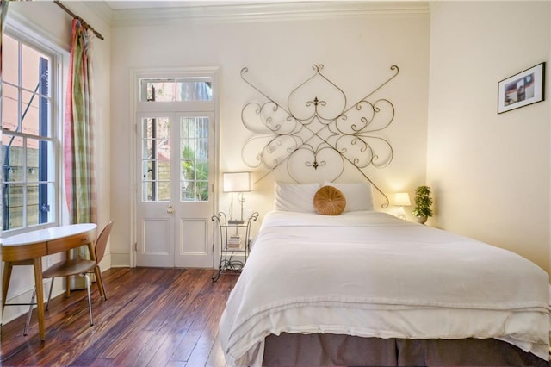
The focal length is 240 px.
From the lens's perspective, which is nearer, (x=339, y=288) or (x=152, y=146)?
(x=339, y=288)

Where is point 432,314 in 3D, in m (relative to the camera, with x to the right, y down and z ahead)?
(0.77, 0.64, 1.18)

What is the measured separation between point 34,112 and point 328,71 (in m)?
3.21

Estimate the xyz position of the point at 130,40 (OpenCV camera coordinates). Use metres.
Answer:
(-1.94, -1.90, 3.22)

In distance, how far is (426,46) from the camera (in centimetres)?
310

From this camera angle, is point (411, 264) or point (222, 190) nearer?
point (411, 264)

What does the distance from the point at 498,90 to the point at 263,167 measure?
8.09 ft

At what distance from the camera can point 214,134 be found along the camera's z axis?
319 centimetres

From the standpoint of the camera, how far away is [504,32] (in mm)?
2041

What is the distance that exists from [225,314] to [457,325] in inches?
46.0

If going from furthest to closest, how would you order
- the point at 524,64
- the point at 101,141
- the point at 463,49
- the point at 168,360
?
1. the point at 101,141
2. the point at 463,49
3. the point at 524,64
4. the point at 168,360

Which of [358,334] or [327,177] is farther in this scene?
[327,177]

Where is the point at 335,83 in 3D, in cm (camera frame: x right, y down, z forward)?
(78, -130, 315)

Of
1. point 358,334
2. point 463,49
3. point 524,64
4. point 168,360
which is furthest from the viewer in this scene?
point 463,49

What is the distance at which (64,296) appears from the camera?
237 centimetres

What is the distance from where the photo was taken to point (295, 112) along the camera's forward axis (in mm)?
3184

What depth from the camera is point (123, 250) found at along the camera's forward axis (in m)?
3.22

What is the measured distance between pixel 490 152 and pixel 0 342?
416 centimetres

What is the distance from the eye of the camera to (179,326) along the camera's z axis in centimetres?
190

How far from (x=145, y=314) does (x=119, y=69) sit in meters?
3.04

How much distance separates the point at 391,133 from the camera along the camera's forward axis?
3174mm

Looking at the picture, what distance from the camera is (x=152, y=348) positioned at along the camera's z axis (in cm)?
165

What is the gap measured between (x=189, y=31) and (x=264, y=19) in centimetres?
100
